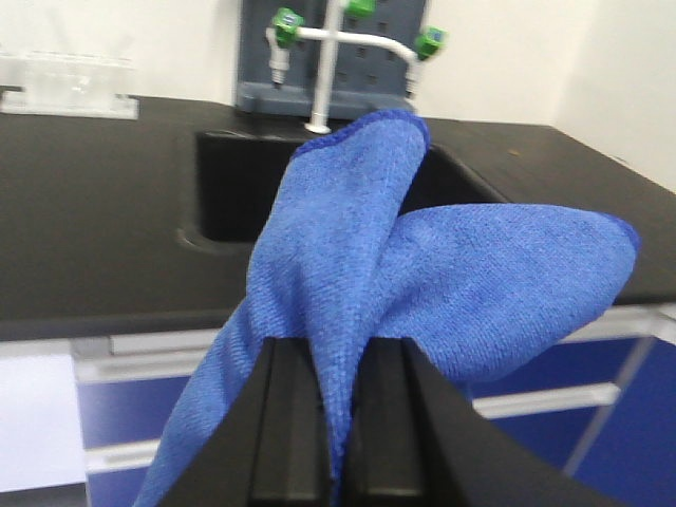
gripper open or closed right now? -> It's closed, pinching what it's holding.
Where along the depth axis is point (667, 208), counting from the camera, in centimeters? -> About 95.8 cm.
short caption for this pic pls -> Blue cloth held up by a black gripper
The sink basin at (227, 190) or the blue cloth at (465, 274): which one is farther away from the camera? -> The sink basin sits farther back.
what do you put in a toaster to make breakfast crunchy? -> Sliced bread
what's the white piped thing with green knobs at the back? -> It's a tap fixture with several outlets.
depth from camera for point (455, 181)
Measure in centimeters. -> Roughly 103.8 cm from the viewpoint.
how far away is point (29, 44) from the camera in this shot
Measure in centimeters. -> Roughly 99.3 cm from the viewpoint.
